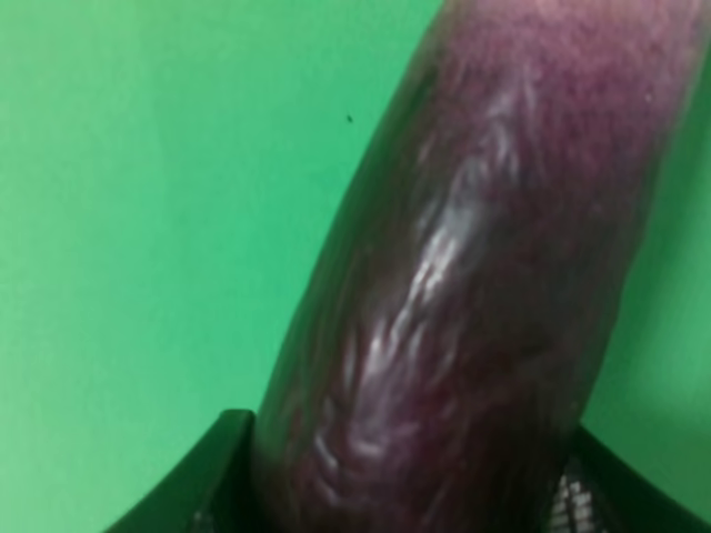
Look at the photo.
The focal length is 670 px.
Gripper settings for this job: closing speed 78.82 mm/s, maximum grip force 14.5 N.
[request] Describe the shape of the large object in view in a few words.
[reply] long and rounded, like a cylinder
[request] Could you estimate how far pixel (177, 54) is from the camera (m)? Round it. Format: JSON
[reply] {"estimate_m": 0.13}
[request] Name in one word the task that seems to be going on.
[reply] grasping
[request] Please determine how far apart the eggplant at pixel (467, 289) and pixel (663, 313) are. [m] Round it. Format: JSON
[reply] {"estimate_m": 0.07}
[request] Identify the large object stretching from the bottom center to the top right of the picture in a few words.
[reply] a glossy dark purple eggplant
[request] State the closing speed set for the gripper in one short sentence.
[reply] The closing speed is set to 78.82 mm/s.
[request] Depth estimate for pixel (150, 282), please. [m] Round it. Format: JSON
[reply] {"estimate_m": 0.14}
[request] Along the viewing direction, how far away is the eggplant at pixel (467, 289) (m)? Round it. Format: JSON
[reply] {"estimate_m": 0.08}
